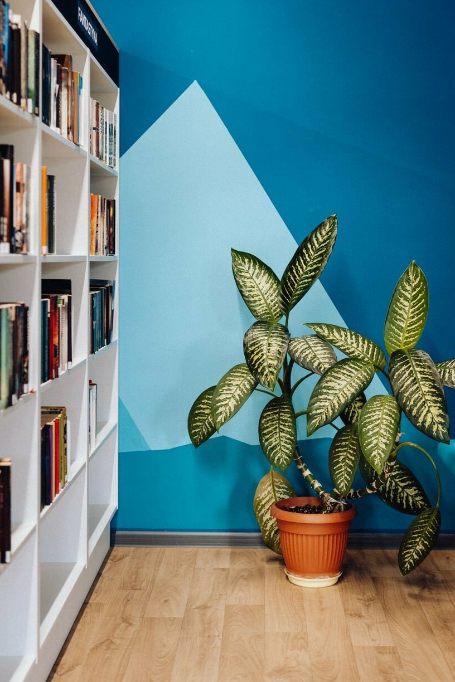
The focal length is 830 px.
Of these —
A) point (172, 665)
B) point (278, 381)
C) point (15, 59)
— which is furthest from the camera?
point (278, 381)

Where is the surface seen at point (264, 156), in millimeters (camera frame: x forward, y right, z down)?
(3562, 162, -805)

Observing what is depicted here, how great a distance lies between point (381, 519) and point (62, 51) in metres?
2.33

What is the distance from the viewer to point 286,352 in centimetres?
311

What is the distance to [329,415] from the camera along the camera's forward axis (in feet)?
9.04

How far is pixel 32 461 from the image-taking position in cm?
228

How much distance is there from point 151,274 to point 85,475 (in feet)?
3.32

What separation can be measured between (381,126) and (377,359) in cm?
115

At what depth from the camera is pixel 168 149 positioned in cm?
358

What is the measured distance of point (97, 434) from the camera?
3338 millimetres

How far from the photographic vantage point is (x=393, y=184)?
354cm

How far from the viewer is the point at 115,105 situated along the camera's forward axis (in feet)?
11.5

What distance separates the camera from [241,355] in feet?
11.9

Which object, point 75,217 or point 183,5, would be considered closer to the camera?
point 75,217

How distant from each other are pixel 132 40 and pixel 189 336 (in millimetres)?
1328

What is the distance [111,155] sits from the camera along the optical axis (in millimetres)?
3427

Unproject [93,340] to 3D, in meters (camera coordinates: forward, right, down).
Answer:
(3.18, -0.51, 0.00)

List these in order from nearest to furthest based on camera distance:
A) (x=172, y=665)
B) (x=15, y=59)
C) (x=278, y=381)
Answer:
(x=15, y=59), (x=172, y=665), (x=278, y=381)

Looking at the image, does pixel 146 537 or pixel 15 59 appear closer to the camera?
pixel 15 59

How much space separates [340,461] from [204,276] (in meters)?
1.05

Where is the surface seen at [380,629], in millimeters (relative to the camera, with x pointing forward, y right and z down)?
(2842, 513, 968)

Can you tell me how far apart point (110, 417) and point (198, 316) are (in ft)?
1.92

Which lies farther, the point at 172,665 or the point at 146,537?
the point at 146,537
